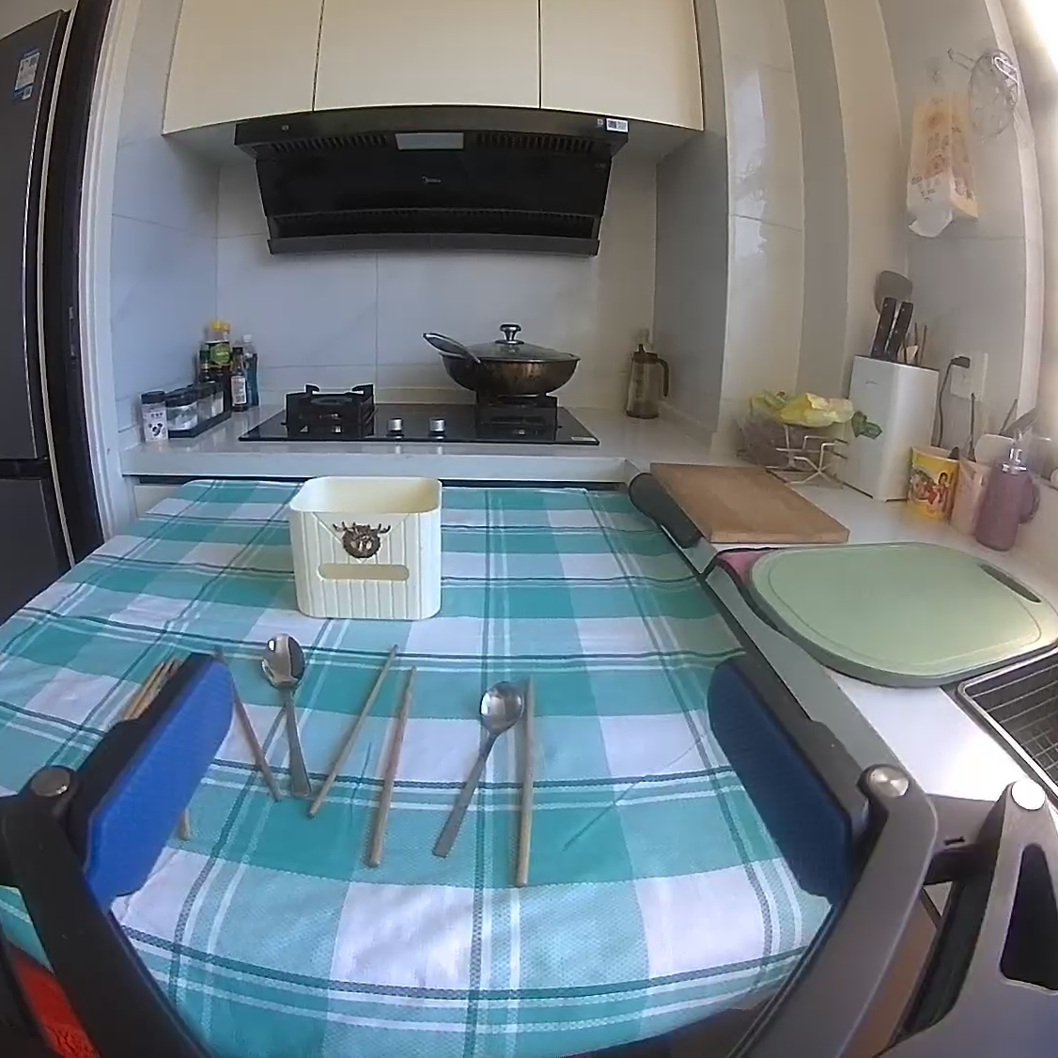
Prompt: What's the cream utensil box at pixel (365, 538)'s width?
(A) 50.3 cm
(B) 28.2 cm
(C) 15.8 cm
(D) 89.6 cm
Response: (C) 15.8 cm

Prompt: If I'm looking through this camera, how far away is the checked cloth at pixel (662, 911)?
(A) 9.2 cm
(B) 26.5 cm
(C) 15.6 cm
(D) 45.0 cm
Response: (B) 26.5 cm

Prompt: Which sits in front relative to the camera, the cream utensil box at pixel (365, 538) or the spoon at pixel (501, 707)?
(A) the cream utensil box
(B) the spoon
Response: (B) the spoon

